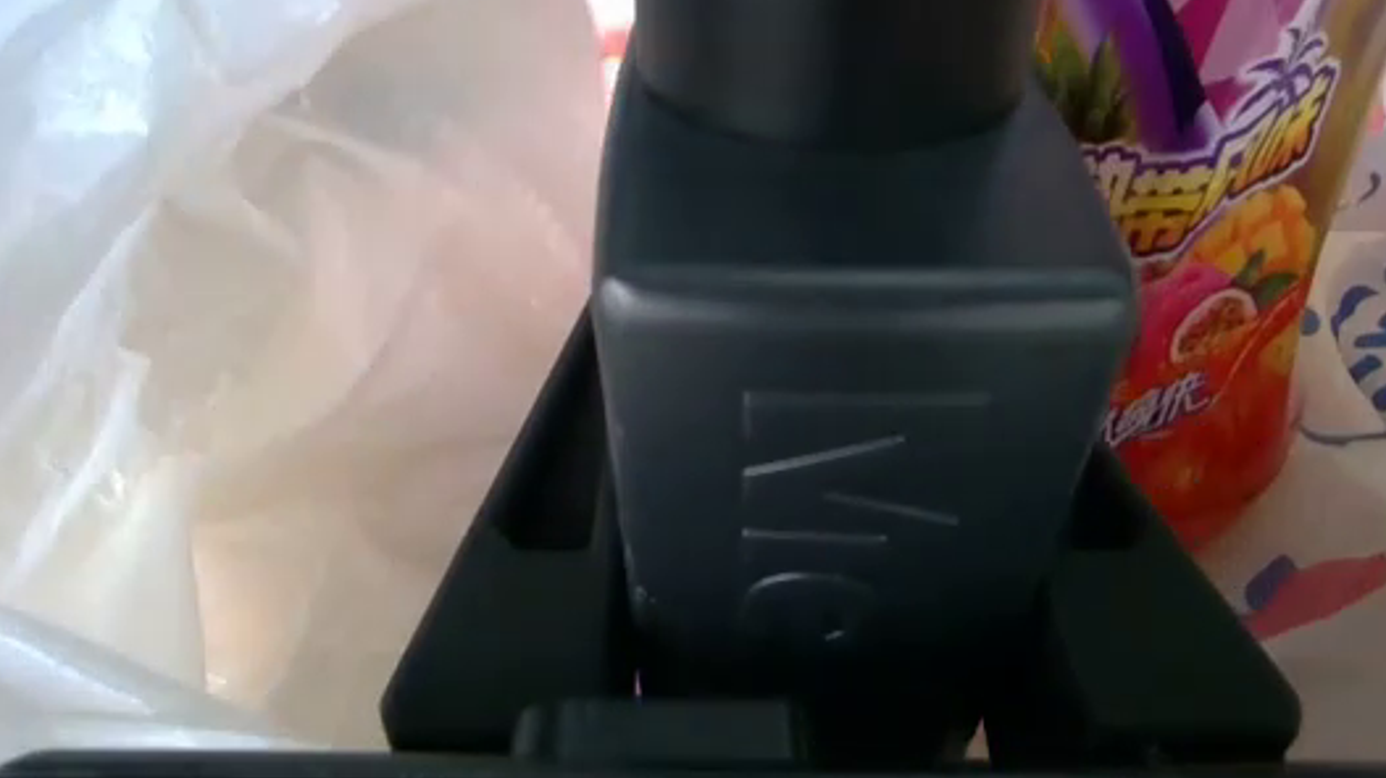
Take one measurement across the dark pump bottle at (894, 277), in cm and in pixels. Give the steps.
True size ~ 3.4 cm
Edges: (595, 277), (1132, 277)
Apparent size = 1132 - 595 = 537 px
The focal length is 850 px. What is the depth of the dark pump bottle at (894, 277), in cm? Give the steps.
Distance from the camera = focal length * true size / apparent size = 850 * 3.4 / 537 = 5.4 cm
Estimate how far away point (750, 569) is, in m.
0.067
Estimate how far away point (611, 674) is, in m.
0.070
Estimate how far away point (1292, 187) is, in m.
0.120
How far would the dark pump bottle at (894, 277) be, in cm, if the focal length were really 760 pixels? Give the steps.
Distance from the camera = focal length * true size / apparent size = 760 * 3.4 / 537 = 4.8 cm
